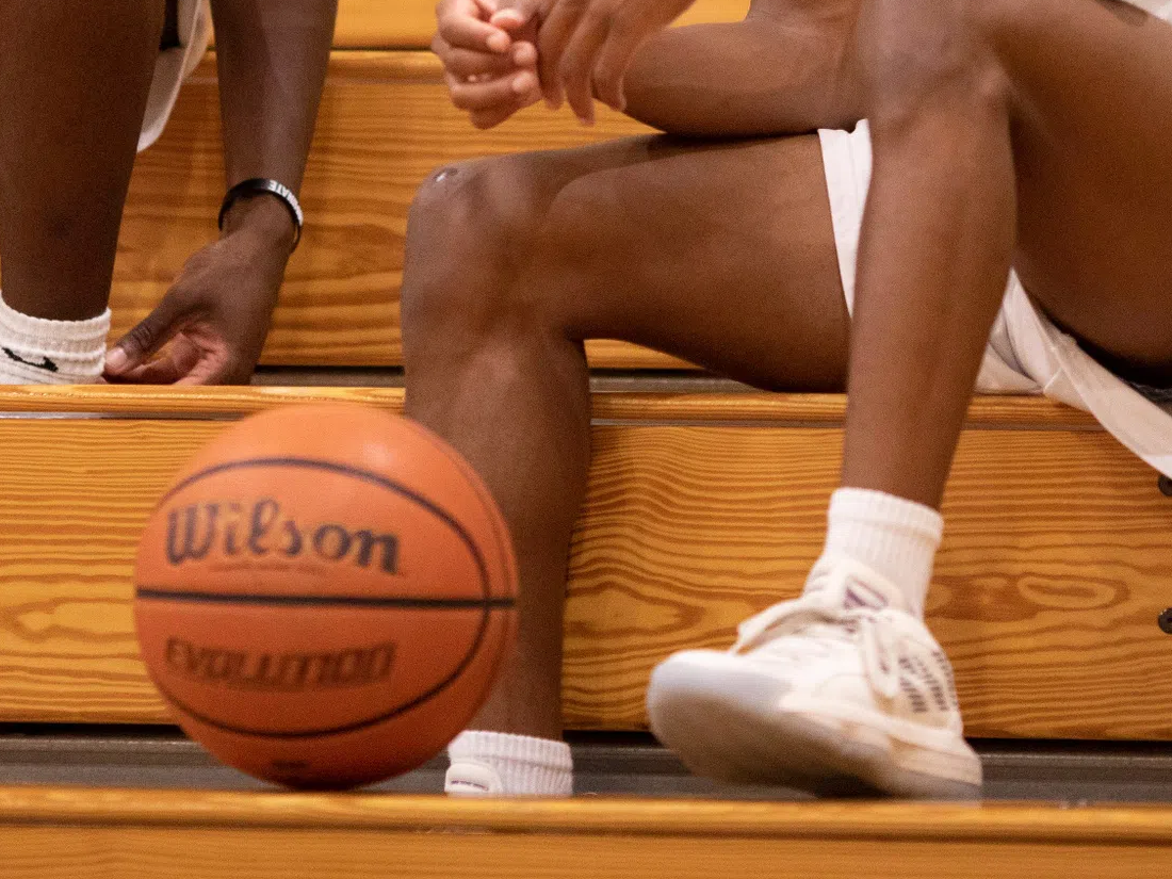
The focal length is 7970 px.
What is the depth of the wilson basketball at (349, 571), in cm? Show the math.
Edge pixels: (324, 400), (324, 789)
True span ≈ 26.4 cm
Span in the image = 789 − 400 = 389 px
Depth = focal length × true span / span in the image = 7970 × 26.4 / 389 = 540.9 cm
